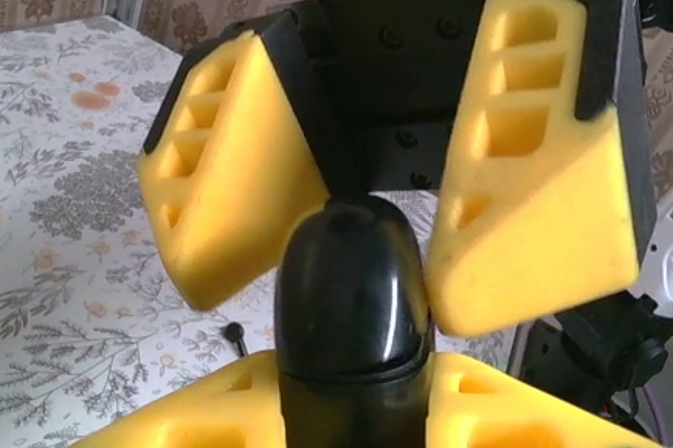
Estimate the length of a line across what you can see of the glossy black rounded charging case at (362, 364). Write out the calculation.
Real size ≈ 1.9 cm
Edges: (278, 367), (429, 363)
Size in pixels = sqrt((429 - 278)^2 + (367 - 363)^2) = 151 px
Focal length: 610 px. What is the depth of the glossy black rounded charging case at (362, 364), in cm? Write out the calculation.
Depth = focal length * real size / size in pixels = 610 * 1.9 / 151 = 7.7 cm
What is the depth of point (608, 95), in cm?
9.1
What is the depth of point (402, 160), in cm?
17.8
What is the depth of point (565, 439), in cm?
6.6
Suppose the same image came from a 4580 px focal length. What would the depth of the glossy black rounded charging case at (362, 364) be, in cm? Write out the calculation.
Depth = focal length * real size / size in pixels = 4580 * 1.9 / 151 = 57.6 cm
